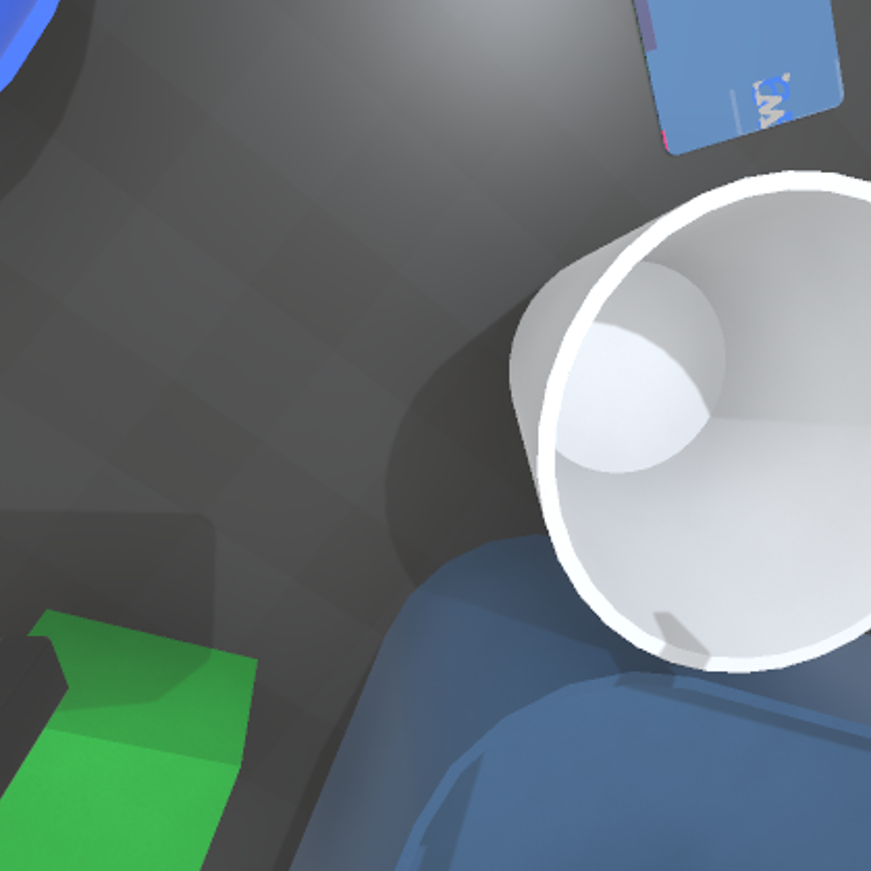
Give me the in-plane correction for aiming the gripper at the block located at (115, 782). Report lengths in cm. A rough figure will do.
Translate 8 centimeters left and 7 centimeters down.
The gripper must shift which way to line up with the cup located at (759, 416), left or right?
Right for the cup located at (759, 416).
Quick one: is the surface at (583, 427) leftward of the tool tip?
No.
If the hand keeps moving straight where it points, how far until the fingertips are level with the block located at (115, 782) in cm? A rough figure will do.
3 centimeters ahead.
